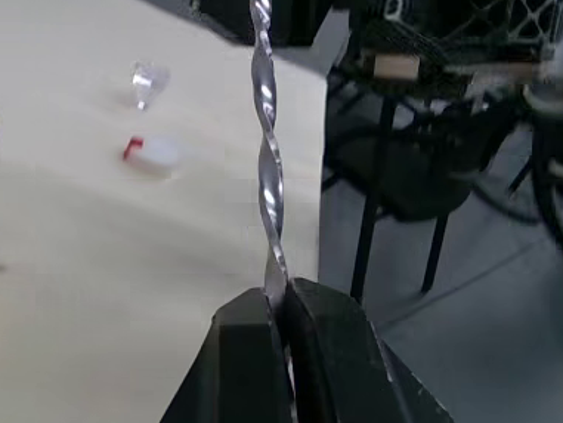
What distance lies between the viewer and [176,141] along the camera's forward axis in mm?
449

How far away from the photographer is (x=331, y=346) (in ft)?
0.234

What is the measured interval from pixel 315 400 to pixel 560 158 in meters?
0.340

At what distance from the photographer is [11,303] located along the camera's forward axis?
25.8 cm

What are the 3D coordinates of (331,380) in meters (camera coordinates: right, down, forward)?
(0.006, 0.019, 0.066)

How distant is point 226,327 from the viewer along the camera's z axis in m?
0.074

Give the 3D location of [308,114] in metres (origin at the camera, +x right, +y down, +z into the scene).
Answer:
(0.025, -0.097, 0.602)

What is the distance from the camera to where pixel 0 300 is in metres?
0.257

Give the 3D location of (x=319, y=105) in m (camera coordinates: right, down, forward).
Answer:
(0.039, -0.111, 0.634)

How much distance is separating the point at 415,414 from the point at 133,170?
1.150 feet

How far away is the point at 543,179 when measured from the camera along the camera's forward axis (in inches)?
14.86

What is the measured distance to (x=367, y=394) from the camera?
0.064 metres

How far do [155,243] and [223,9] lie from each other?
0.177 m

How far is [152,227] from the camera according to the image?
13.72 inches

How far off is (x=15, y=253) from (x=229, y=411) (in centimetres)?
25.8

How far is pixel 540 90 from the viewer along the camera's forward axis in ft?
1.113

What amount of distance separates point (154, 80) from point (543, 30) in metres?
0.309
